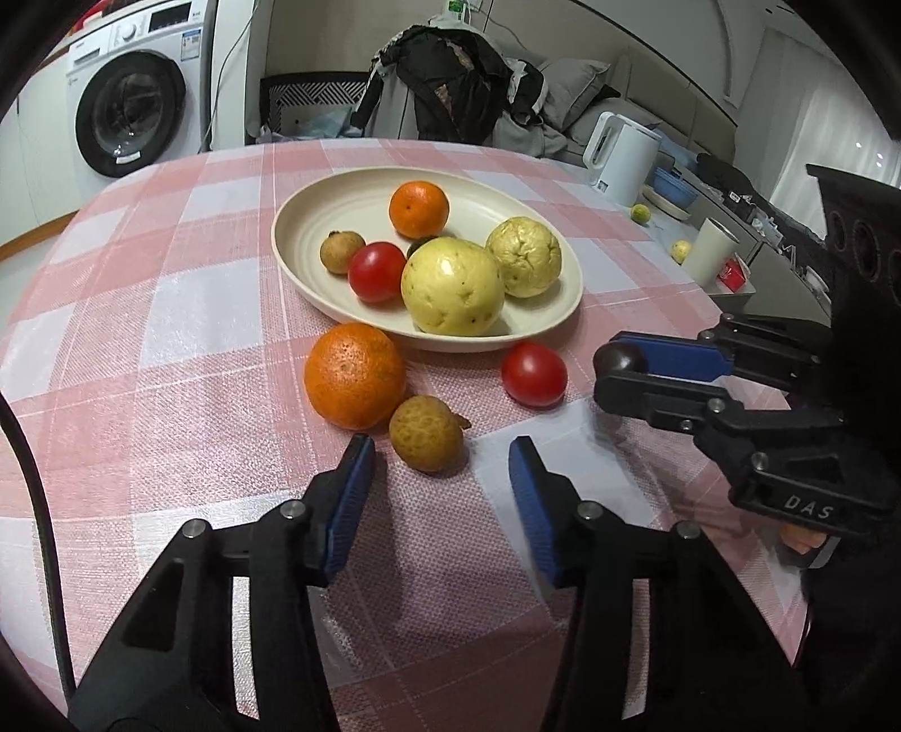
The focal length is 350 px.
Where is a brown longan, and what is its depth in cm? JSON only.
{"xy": [428, 434], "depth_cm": 11.8}
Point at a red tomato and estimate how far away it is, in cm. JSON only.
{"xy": [534, 373], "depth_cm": 15.0}
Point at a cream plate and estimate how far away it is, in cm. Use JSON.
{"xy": [316, 209], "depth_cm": 22.2}
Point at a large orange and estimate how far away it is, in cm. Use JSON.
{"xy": [355, 376], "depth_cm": 12.0}
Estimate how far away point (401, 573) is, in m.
0.105
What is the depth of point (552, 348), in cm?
19.6
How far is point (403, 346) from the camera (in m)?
0.156
